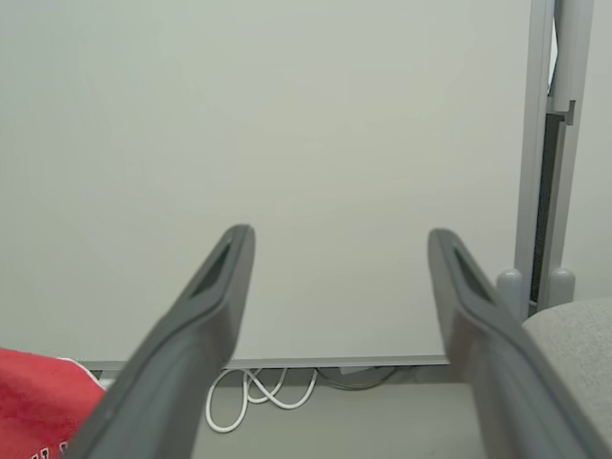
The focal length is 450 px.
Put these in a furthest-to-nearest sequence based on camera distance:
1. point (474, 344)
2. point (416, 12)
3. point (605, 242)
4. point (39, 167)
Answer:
point (39, 167) → point (605, 242) → point (416, 12) → point (474, 344)

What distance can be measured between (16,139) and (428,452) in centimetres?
80.4

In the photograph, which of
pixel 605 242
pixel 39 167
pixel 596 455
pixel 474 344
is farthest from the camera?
pixel 39 167

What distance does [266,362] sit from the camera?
0.82 meters

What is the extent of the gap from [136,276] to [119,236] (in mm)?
76

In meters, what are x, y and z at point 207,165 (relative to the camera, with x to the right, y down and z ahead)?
(-0.149, -0.097, 0.685)

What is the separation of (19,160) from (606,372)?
0.82 meters

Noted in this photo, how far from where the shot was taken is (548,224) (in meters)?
0.65

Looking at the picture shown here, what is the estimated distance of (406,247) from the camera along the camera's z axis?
69.1 cm

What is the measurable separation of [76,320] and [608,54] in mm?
954

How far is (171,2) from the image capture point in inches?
23.57

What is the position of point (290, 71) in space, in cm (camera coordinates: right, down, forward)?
(-2.2, -21.8, 61.2)

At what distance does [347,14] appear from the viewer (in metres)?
0.57

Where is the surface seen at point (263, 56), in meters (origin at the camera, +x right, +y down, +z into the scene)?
(-0.059, -0.238, 0.608)

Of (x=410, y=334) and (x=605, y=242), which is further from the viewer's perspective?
(x=410, y=334)

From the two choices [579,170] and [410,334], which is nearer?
[579,170]

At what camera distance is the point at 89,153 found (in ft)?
2.31

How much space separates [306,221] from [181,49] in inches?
11.92

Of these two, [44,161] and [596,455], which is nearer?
[596,455]

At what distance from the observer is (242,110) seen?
64.3cm

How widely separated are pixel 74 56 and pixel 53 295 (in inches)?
16.61

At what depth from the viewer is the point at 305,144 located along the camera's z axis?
2.131 feet

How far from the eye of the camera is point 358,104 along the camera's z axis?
2.017ft
